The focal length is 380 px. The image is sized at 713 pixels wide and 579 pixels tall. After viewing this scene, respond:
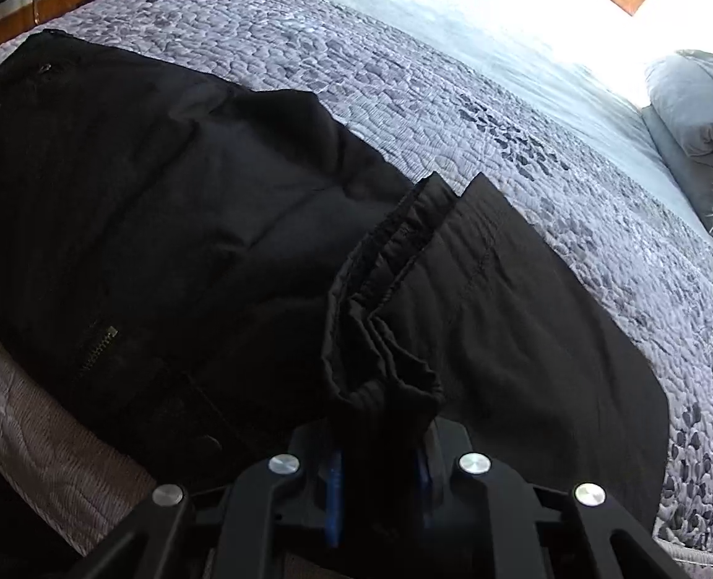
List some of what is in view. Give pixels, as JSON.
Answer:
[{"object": "bunched leg cuffs", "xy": [380, 341]}, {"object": "pants", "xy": [139, 203]}]

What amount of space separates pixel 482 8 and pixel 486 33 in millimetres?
291

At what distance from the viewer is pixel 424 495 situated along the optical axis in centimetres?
7.1

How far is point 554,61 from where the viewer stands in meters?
0.869

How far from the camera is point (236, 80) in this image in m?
0.319

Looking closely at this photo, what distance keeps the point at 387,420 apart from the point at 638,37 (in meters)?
2.217

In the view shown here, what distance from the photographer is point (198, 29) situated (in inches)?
14.48

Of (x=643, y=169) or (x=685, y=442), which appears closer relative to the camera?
(x=685, y=442)

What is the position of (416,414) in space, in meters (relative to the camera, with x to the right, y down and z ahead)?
(0.014, 0.030, 0.086)

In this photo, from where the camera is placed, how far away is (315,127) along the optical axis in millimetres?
232

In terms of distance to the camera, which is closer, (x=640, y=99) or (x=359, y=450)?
(x=359, y=450)

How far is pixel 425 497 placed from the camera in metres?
0.071

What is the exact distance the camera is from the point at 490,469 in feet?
0.235

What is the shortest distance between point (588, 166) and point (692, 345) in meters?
0.327

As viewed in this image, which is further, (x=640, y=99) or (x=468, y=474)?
(x=640, y=99)

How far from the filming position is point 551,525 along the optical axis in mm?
58

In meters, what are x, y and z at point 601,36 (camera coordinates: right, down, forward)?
(1.213, -1.304, 1.294)

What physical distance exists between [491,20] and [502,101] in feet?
2.162
